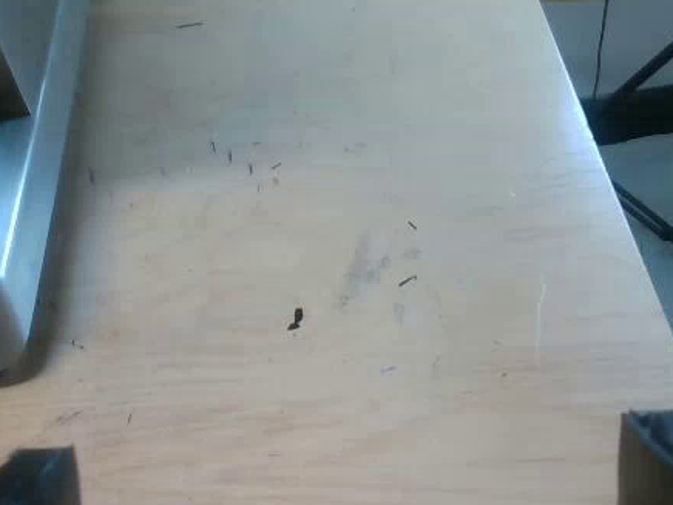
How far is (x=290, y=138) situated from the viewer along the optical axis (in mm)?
530

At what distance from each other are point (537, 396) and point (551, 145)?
0.528 ft

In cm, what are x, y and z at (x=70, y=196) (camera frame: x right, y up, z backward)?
(-14.5, 3.0, -51.6)

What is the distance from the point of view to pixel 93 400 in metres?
0.419

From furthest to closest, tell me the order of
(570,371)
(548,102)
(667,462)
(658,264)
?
(658,264), (548,102), (570,371), (667,462)

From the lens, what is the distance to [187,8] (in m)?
0.634

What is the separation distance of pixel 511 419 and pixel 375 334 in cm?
7.4

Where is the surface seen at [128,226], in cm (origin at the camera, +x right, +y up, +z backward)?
(-10.9, 1.4, -49.5)

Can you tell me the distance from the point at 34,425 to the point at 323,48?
0.963 ft

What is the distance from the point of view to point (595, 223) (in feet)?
1.513

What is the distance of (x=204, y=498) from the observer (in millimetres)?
380

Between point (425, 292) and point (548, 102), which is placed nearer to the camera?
point (425, 292)

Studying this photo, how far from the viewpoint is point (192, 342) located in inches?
17.20

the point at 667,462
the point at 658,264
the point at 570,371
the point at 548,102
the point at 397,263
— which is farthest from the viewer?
the point at 658,264

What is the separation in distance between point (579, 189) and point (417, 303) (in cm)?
10.9

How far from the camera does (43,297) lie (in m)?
0.467

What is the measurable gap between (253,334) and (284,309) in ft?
0.065

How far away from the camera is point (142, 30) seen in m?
0.622

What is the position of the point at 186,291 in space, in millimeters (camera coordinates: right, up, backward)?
(-73, -19, -459)

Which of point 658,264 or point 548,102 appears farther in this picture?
point 658,264

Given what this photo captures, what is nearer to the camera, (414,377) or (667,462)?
(667,462)

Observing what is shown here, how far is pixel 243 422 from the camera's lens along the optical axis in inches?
15.86

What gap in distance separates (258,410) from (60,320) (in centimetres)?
11.6
